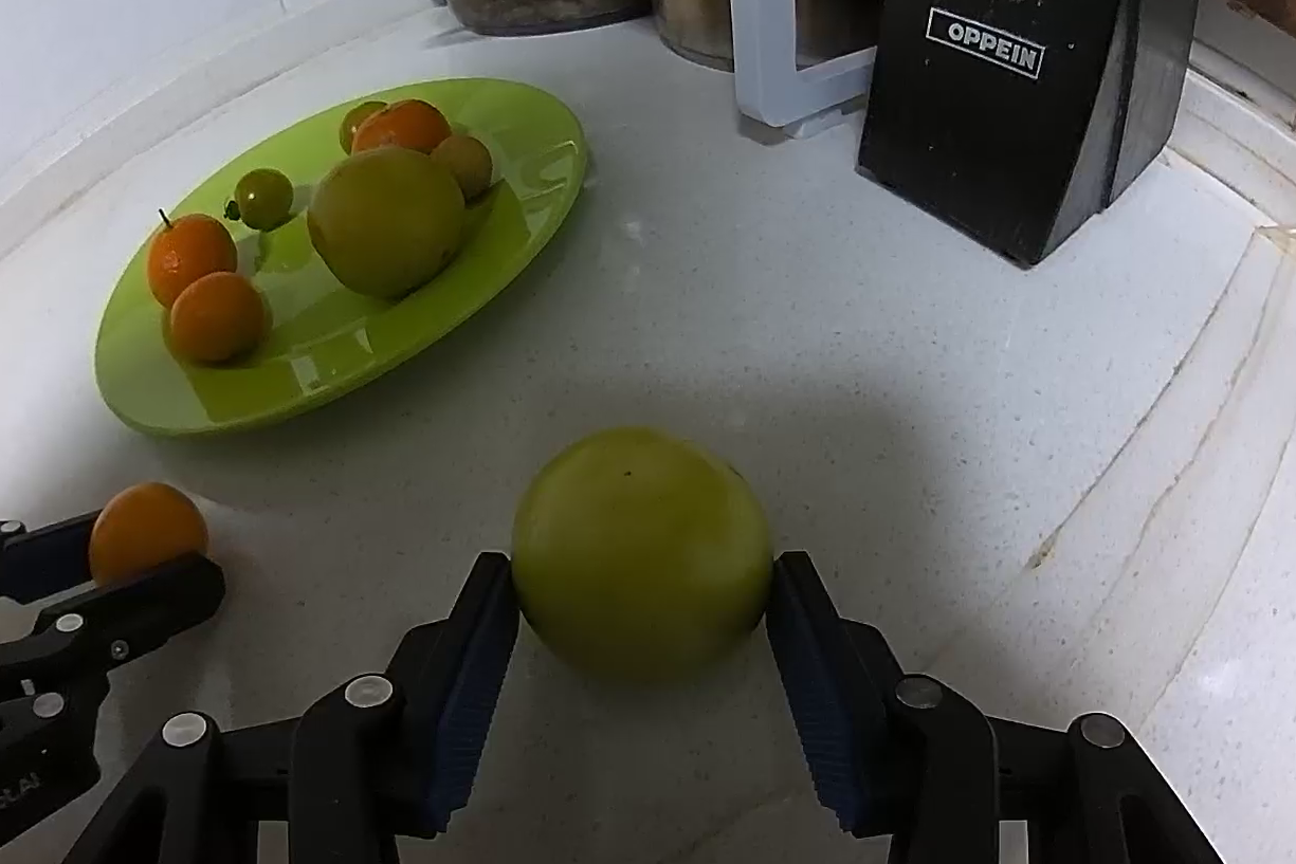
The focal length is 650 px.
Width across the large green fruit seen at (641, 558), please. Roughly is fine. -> 4 cm
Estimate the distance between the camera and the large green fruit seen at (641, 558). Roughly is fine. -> 10 cm
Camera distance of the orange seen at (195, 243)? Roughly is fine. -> 20 cm
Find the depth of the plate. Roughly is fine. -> 19 cm
